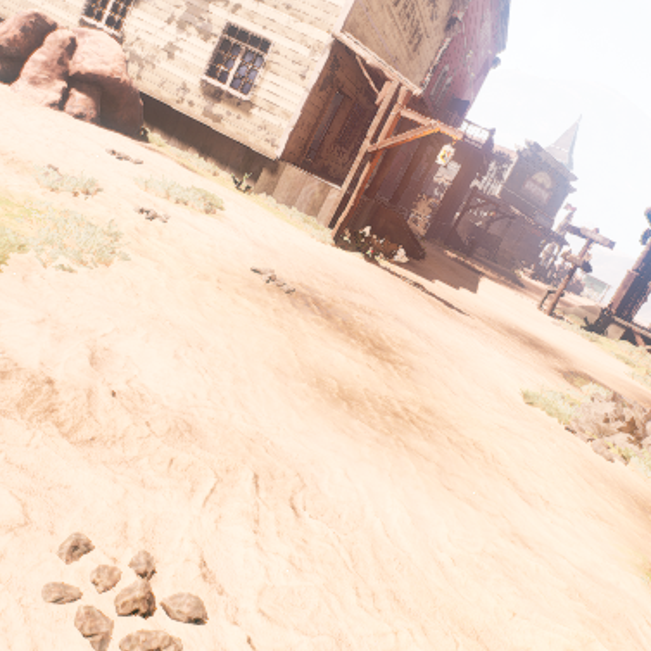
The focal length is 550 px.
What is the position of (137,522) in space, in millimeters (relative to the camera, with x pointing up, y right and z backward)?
(-748, -735, -2298)

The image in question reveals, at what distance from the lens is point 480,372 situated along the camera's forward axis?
734cm

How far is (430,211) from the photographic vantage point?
77.9 ft

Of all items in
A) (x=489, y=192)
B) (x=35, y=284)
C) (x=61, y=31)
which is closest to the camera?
(x=35, y=284)

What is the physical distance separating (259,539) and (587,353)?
46.1 ft

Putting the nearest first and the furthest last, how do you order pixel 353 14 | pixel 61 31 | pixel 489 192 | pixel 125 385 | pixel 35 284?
pixel 125 385 < pixel 35 284 < pixel 61 31 < pixel 353 14 < pixel 489 192

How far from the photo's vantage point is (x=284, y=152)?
12.6 metres

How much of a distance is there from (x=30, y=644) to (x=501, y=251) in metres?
38.9

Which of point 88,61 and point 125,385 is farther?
point 88,61

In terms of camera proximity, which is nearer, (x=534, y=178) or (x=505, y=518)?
(x=505, y=518)

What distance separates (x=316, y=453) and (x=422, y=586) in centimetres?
91

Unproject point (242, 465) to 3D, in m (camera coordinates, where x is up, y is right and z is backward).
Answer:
(-0.68, -0.42, -2.91)

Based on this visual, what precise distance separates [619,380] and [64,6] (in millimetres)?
16552

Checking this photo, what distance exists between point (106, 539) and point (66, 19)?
51.2ft

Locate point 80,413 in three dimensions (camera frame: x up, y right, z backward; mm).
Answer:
(-394, -1149, -2680)

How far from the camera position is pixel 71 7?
44.1ft

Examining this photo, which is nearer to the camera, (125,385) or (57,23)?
(125,385)

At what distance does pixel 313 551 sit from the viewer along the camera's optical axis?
8.67ft

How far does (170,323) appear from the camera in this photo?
4.16 m

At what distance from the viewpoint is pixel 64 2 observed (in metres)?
13.5

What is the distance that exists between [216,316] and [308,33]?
31.9ft

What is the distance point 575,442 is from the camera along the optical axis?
637cm

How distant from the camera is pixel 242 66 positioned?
22.5 m
